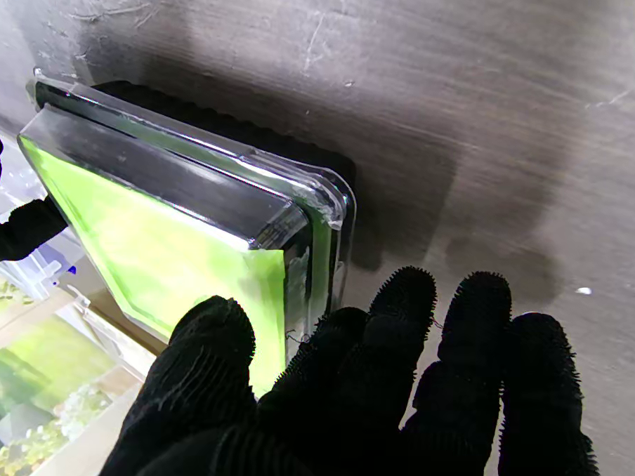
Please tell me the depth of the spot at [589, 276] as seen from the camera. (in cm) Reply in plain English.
The distance between the lens and the spot at [589, 276] is 12.1 centimeters.
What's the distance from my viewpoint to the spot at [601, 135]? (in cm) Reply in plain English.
The depth of the spot at [601, 135] is 9.6 centimeters.
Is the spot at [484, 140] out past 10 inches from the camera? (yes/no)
No
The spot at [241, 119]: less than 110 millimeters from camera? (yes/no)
No
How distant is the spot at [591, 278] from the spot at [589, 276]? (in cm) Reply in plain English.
The real-world distance between the spot at [589, 276] and the spot at [591, 278] is approximately 0.1 centimeters.
